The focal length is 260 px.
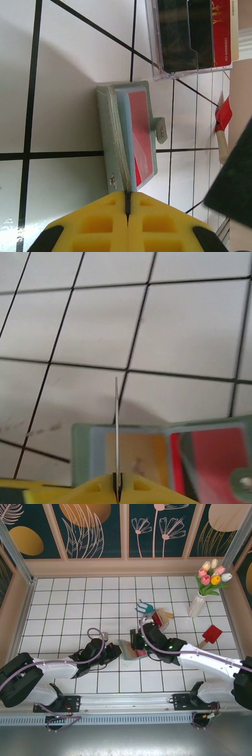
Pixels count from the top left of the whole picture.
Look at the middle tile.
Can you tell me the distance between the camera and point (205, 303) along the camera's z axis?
25.6 centimetres

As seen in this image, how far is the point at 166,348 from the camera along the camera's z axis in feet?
0.837

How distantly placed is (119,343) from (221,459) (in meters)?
0.149

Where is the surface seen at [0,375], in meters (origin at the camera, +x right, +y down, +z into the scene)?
(-0.160, -0.004, 0.328)

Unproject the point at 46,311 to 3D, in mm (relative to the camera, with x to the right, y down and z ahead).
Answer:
(-101, -85, 335)

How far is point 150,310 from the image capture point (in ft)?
0.907

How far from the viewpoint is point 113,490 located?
76 millimetres

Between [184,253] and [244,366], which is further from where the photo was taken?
[184,253]

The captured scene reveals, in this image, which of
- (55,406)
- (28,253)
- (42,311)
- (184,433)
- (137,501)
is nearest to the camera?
(137,501)

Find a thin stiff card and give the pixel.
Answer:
(117,424)

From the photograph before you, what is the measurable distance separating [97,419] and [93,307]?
5.24 inches

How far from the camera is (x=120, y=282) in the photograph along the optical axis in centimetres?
30.4

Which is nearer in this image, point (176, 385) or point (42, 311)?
point (176, 385)

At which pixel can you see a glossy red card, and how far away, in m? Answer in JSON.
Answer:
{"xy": [213, 463], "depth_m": 0.204}

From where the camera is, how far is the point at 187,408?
0.228 m

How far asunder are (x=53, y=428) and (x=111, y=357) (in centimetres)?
9.6

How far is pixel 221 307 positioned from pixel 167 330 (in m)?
0.052

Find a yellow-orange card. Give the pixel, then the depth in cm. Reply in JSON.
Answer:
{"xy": [140, 453], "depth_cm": 21.9}

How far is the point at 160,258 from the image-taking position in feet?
0.966

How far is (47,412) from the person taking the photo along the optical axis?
0.922 feet
